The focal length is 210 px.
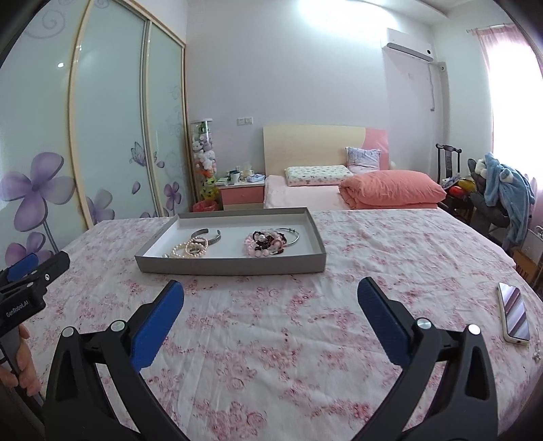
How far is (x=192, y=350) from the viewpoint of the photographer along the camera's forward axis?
188 millimetres

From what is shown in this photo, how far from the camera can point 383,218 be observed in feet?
1.580

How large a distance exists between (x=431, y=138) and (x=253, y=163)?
251.0 centimetres

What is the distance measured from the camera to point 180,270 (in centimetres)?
31.4

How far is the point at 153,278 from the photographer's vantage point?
310 mm

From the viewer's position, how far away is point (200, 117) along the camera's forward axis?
2.109 metres

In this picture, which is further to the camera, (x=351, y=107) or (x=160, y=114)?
(x=351, y=107)

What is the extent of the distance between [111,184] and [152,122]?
0.724 meters

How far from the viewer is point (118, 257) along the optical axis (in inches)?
14.46

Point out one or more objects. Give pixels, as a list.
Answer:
- thin silver bangle [291,235]

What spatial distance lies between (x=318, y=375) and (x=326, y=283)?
0.147 meters

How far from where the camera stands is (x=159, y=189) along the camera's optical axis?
63.40 inches

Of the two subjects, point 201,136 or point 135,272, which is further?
point 201,136

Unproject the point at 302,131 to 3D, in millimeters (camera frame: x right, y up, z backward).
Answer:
(338, 969, -2129)

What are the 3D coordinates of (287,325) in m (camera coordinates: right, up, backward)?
(0.020, -0.123, -0.223)

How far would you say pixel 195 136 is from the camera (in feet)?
6.654

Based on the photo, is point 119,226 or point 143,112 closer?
point 119,226

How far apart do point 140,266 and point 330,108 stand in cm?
239.7
